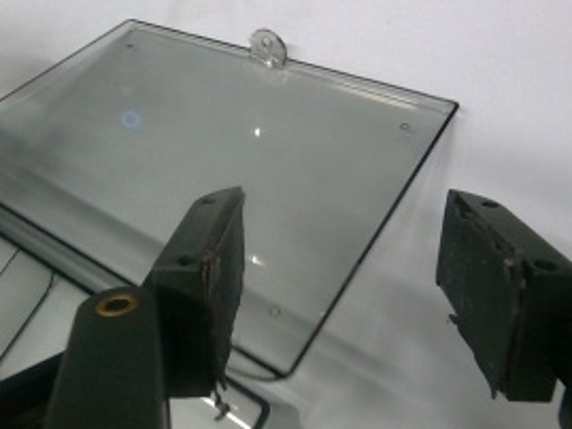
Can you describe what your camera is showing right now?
Between my two dark gripper fingers I can see a clear, see-through panel with a small rounded tab on one edge, lying on a pale surface, with part of another dark-edged item at the lower left.

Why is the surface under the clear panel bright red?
It isn't red; it's whitish.

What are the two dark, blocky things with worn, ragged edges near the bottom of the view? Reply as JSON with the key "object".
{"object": "gripper fingers"}

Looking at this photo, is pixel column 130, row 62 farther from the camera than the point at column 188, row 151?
yes

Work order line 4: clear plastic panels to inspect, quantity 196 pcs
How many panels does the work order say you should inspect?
196 pcs

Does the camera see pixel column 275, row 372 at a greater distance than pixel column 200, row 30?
no

